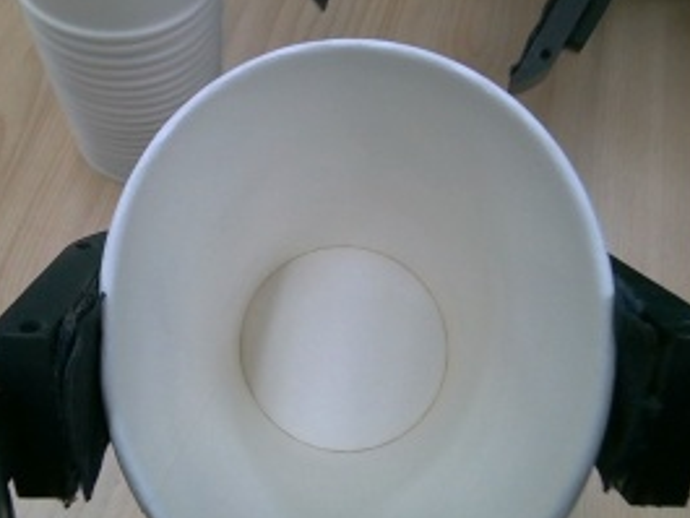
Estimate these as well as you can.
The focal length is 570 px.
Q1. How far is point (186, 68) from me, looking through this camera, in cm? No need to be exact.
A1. That's 20 centimetres.

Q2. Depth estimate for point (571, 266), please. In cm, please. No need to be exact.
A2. 9 centimetres, roughly.

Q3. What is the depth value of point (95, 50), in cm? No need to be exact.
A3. Around 18 centimetres.

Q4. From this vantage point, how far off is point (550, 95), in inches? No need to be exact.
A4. 13 inches, roughly.

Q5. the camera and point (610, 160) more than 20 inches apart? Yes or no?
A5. No

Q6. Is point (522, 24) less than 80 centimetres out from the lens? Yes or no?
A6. Yes

